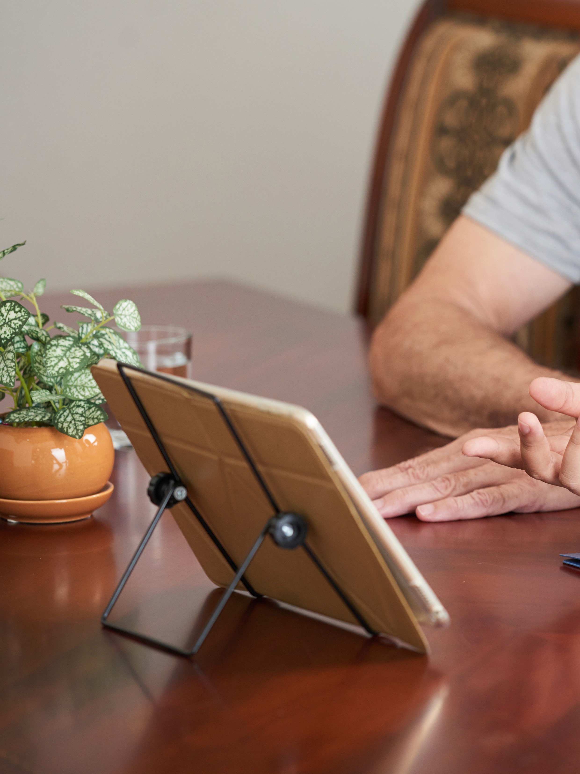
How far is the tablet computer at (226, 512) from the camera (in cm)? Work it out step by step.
Opposite edges: (93, 367), (446, 623)
Real span ≈ 26.4 cm
Apparent span = √((446 - 93)² + (623 - 367)²) = 436 px
Focal length ≈ 2600 px
Depth = focal length · real span / apparent span = 2600 · 26.4 / 436 = 157.4 cm
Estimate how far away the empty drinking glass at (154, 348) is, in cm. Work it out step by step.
Opposite edges: (124, 337), (191, 337)
Real span ≈ 5.6 cm
Apparent span = 191 - 124 = 67 px
Depth = focal length · real span / apparent span = 2600 · 5.6 / 67 = 217.3 cm
